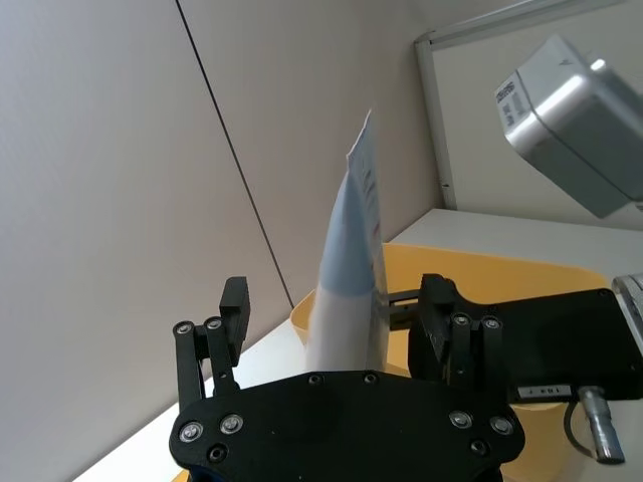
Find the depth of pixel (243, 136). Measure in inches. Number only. 22.2
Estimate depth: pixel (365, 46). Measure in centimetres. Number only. 68.0
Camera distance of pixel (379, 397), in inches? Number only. 4.4
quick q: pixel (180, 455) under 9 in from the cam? yes
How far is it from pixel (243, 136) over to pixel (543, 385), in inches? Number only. 19.7
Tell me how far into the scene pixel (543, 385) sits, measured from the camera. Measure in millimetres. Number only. 154
